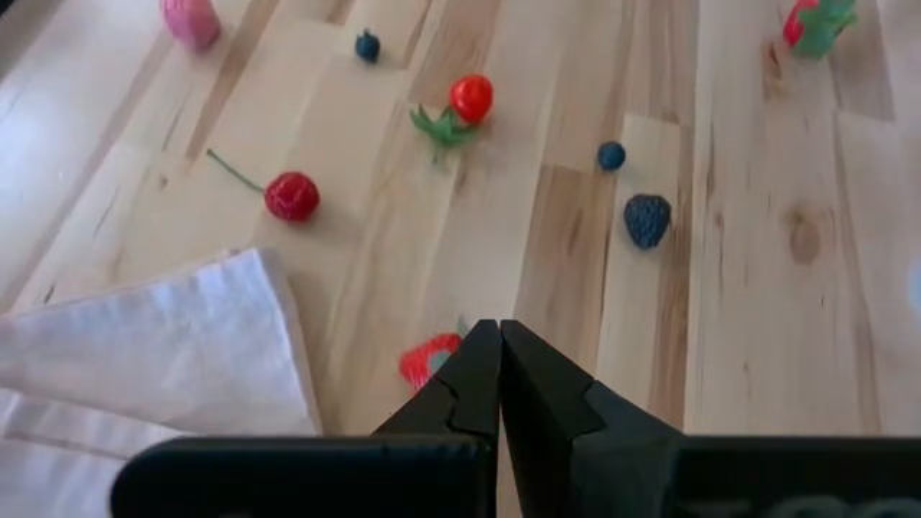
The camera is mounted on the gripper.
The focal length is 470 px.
* **width across the blackberry:** 2.2 centimeters
* **direct distance the cherry near (292, 197)–the blackberry near (646, 219):** 17.5 centimeters
